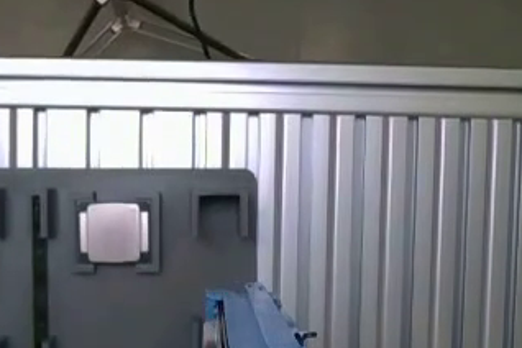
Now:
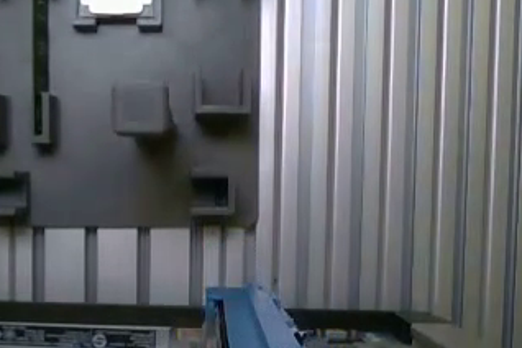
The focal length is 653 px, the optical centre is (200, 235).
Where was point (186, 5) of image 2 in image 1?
[183, 248]
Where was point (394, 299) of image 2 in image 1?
out of view
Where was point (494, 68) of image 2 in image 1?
[487, 299]
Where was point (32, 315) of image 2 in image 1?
out of view
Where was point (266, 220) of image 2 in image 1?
out of view
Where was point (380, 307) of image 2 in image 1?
out of view
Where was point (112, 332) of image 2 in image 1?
out of view
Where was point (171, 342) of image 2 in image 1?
out of view
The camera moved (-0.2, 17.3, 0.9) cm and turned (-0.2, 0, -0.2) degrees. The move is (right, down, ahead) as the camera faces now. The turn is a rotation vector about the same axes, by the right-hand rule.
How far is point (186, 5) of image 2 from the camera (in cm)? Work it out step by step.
In image 1: (183, 248)
Lens distortion: small
Corrected for the turn = (183, 248) rotated by (0.2, 0, 0.2) degrees = (183, 246)
Shift in y = 246 - 5 = 241 px
Pixels from centre = 246 - 235 = 11 px
Depth = (focal length * move down - pixels from centre * move ahead) / shift = (653 * 17.3 - 11 * 0.9) / 241 = (11296.9 - 9.9) / 241 = 11287 / 241 = 46.8 cm
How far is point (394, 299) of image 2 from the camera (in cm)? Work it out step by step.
In image 1: out of view, so can't triangulate
Estimated depth ≈ 48.7 cm
